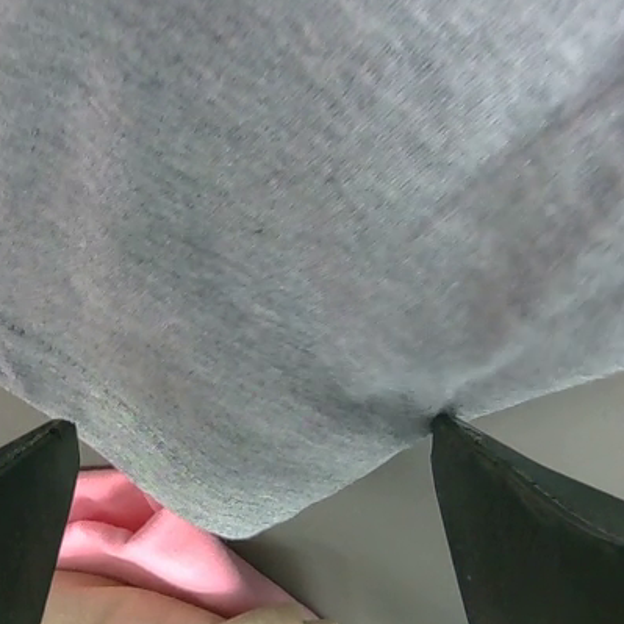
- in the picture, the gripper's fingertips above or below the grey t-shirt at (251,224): below
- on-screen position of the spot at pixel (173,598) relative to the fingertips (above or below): below
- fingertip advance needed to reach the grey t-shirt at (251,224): 0.4 inches
